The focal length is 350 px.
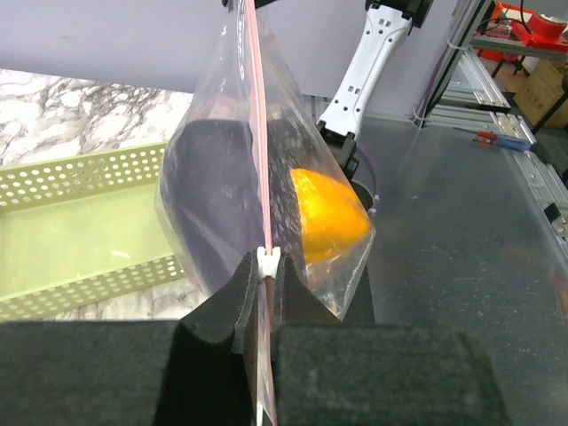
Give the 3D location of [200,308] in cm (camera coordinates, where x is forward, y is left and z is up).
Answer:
(8.7, 2.2, -2.3)

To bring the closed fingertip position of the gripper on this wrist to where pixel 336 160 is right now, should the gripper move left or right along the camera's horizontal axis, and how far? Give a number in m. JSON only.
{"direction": "right", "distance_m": 0.078}

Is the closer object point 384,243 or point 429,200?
point 384,243

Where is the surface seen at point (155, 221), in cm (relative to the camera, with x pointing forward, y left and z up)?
(55.4, 20.9, -0.7)

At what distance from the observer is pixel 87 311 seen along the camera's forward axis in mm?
456

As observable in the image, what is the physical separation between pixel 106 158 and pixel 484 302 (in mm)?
630

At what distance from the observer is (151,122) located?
69.8 centimetres

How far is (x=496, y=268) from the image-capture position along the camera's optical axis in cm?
59.2

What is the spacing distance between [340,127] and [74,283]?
398 millimetres

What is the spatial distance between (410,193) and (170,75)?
57.7 cm

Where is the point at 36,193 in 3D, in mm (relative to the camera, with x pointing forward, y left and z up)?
(523, 380, 36)

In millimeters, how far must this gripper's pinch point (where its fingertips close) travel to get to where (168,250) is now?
414

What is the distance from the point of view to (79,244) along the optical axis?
512 mm

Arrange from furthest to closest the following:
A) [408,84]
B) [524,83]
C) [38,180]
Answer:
1. [524,83]
2. [408,84]
3. [38,180]

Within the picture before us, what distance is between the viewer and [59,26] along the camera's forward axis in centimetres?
69.8

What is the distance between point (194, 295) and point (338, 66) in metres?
0.567

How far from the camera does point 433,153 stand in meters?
0.759

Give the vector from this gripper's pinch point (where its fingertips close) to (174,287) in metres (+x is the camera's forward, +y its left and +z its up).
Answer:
(0.345, 0.154, -0.081)

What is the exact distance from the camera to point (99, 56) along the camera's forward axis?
74.2 cm

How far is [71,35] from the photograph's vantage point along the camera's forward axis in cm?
71.1

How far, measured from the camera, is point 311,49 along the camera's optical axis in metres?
0.726

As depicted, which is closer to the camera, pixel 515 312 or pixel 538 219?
pixel 515 312

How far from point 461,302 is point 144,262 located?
0.470m

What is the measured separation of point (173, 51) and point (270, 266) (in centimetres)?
74.7

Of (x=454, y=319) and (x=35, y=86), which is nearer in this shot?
(x=454, y=319)

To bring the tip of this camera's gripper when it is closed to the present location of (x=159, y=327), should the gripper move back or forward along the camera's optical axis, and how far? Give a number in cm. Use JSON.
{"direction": "back", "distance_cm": 11.6}

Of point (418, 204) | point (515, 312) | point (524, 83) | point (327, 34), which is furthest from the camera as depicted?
point (524, 83)
